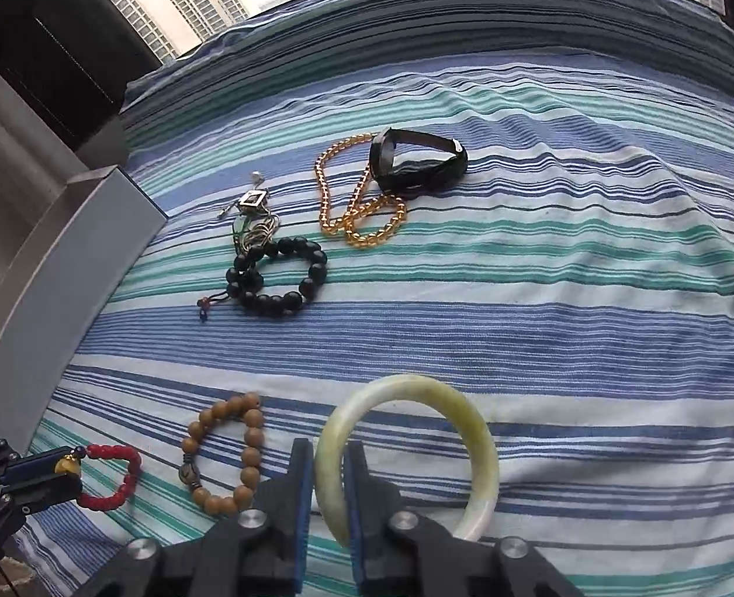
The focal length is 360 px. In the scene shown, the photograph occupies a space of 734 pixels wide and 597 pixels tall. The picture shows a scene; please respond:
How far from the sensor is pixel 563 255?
0.20m

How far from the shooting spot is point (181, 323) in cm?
27.1

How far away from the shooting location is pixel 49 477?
0.12 m

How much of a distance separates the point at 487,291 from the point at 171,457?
232 mm

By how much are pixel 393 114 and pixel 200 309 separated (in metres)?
0.27

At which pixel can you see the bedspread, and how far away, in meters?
(565, 330), 0.172 meters

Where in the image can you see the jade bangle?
[407, 451]

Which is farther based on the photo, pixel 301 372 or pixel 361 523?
pixel 301 372

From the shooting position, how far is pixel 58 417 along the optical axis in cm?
26.8

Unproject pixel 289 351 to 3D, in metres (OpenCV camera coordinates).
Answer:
(-0.048, 0.033, 0.219)

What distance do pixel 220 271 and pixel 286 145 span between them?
0.18 meters

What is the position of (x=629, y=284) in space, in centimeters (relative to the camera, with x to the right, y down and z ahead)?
(15.7, -1.5, 17.2)

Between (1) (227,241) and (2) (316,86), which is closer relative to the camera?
(1) (227,241)

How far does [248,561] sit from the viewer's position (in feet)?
0.20

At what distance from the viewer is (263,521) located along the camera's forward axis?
69mm

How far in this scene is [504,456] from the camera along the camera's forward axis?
0.15m

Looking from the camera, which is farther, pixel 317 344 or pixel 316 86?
pixel 316 86

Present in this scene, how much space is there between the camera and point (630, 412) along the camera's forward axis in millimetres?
136

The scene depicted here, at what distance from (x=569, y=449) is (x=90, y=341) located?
446 mm
